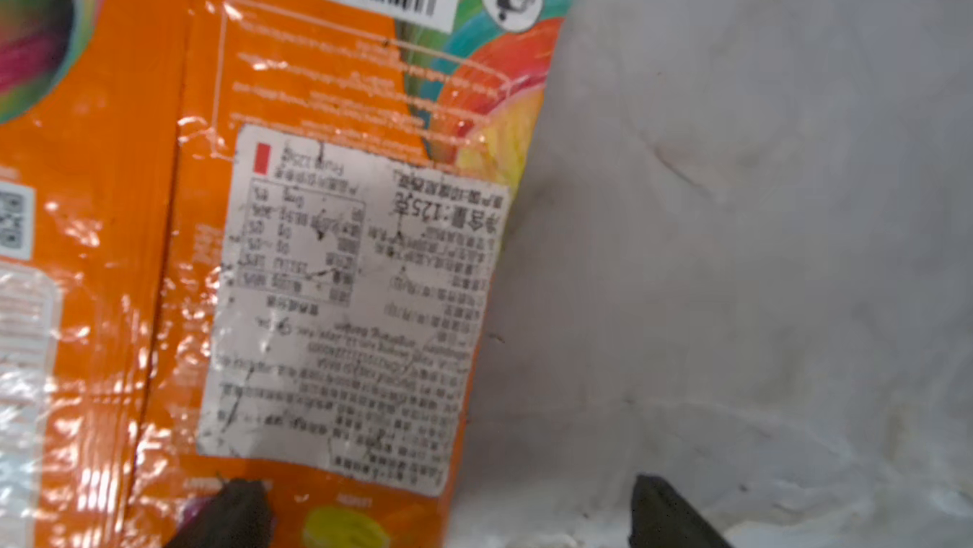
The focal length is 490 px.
In which lateral direction, left or right, does the end orange bag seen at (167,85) sit relative to the gripper? Left
Given the gripper's current pointing direction, how far ahead of the fingertips is the end orange bag? 0.018m
Which vertical adjustment, up or down in the camera picture, aims the jaws straight at the end orange bag? Up
